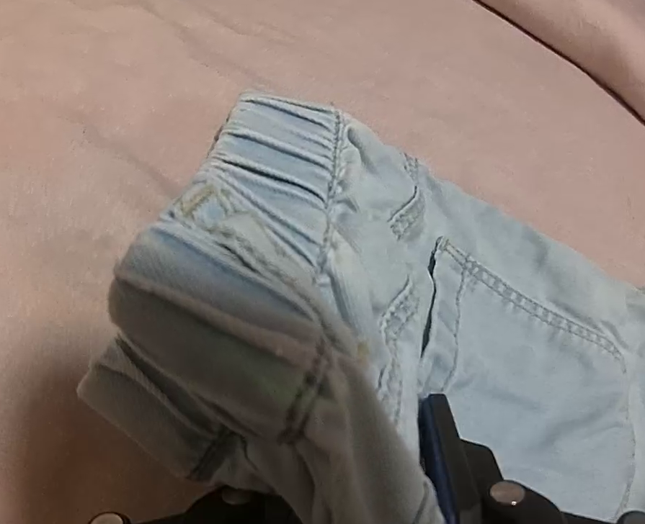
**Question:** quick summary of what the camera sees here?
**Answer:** A light blue denim garment with an elastic-looking waistband and a pocket is bunched up on pink fabric, with black gripper parts at the bottom edge.

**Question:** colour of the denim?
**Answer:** Light, faded blue

**Question:** Tell me the distance between the camera and point (76, 104). (in centimetres) Return JSON.
**Answer:** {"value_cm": 15.5}

**Question:** Work out whether point (612, 280) or point (415, 341) is the more distant one. Return JSON.
**Answer:** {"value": "point (612, 280)"}

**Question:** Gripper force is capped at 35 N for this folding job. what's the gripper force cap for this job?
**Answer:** 35 N

**Question:** Let me know the depth of point (166, 449). (in centimetres) Return JSON.
**Answer:** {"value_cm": 8.8}

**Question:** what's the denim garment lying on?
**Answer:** It's lying on a pinkish fabric surface.

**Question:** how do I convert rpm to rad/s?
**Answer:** Multiply the rpm by 2π/60, which is about 0.1047.

